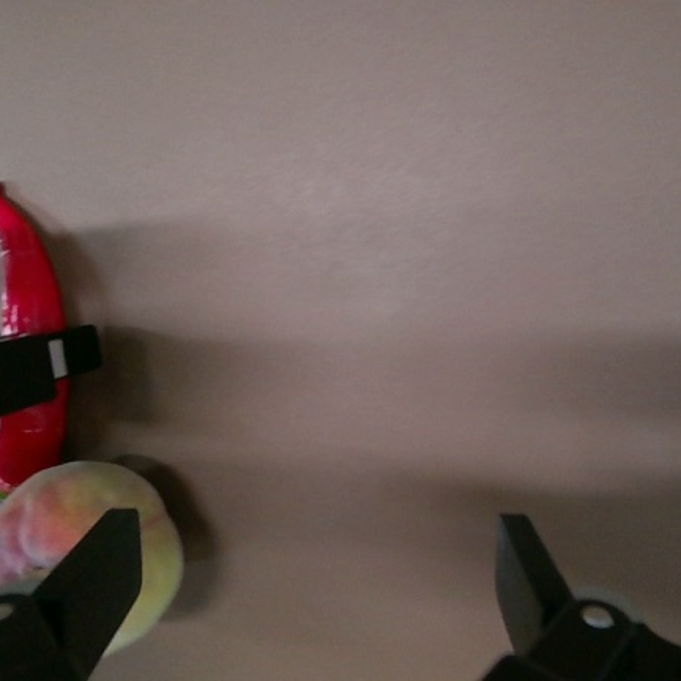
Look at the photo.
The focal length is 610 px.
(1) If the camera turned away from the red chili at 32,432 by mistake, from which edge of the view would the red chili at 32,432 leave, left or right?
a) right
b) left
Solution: b)
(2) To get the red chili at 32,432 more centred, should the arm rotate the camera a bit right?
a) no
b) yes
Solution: a)
